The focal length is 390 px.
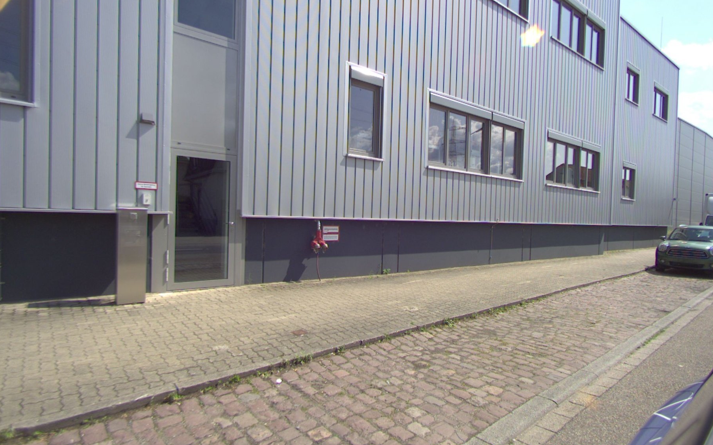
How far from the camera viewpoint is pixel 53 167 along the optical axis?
5.05 meters

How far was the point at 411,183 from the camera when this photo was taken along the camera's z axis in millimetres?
9332

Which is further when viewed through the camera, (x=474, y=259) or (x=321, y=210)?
(x=474, y=259)

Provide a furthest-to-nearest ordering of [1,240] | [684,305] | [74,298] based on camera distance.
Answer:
[684,305] > [74,298] > [1,240]

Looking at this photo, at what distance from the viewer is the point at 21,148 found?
4.84m

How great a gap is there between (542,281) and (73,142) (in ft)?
30.1

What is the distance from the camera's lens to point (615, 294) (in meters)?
8.55

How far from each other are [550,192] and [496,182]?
322cm

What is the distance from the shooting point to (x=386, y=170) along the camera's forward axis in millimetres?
8853

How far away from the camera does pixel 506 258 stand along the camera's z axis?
40.2 feet

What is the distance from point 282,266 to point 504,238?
763 centimetres

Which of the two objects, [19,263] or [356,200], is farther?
[356,200]

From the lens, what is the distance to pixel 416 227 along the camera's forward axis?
974cm

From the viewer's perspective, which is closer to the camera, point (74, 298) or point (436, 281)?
point (74, 298)

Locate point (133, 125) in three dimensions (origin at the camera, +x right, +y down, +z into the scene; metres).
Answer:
(-3.20, -1.35, 5.58)

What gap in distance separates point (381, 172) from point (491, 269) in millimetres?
4401

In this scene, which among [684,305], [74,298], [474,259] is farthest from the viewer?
[474,259]

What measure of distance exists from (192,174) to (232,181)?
3.95m

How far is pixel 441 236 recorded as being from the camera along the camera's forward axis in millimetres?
10304

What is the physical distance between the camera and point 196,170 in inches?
410

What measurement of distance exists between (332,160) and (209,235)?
336 centimetres

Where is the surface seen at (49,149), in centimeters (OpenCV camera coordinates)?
(-399, -91, 503)

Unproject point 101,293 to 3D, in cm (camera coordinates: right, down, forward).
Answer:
(-370, 99, 563)
